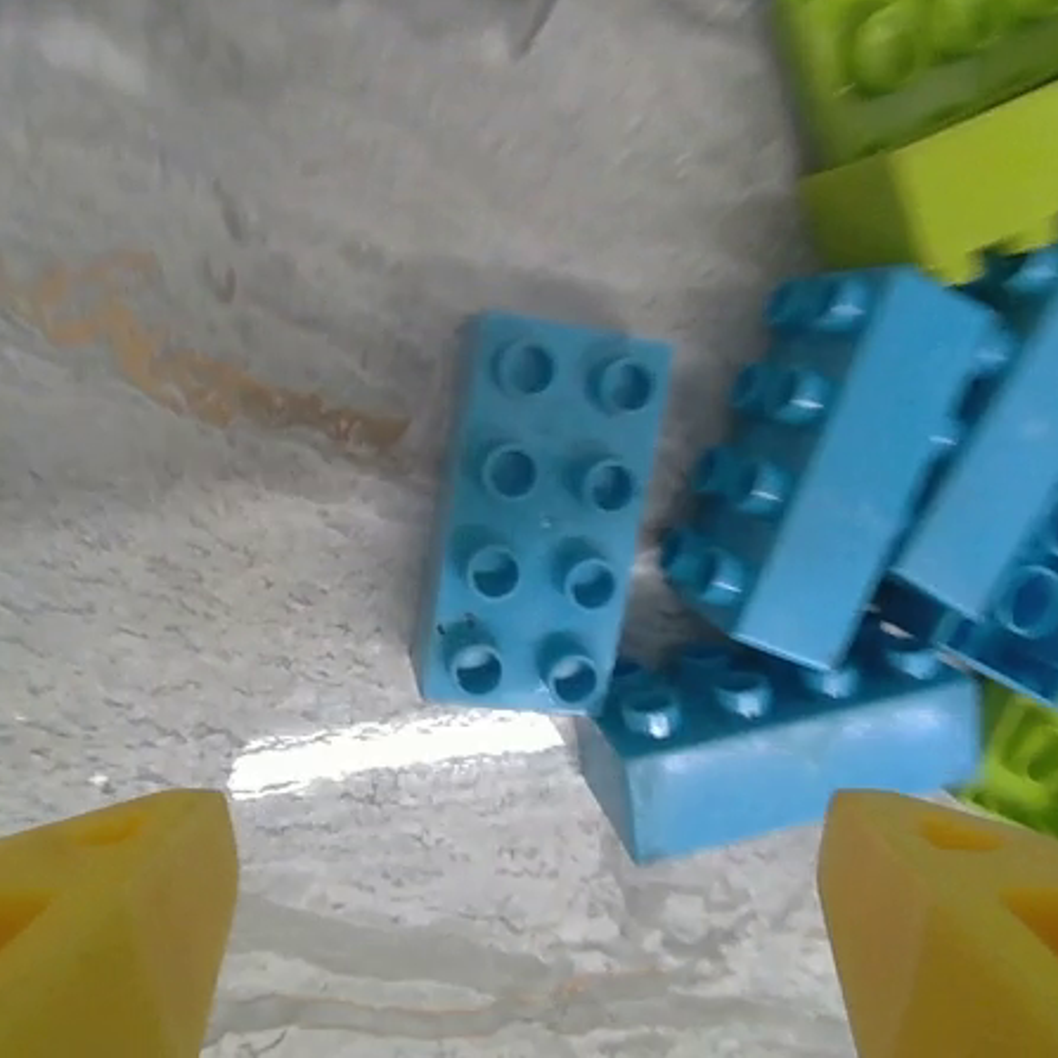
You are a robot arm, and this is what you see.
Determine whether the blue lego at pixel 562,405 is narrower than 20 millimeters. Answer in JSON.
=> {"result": false}
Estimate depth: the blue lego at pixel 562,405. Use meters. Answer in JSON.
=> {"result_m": 0.147}
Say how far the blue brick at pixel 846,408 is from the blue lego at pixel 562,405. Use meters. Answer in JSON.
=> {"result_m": 0.044}
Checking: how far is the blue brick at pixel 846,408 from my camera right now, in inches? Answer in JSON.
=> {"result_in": 5.7}
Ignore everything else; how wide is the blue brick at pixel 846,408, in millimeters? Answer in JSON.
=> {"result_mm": 35}
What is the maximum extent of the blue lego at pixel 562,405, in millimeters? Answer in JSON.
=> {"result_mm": 62}
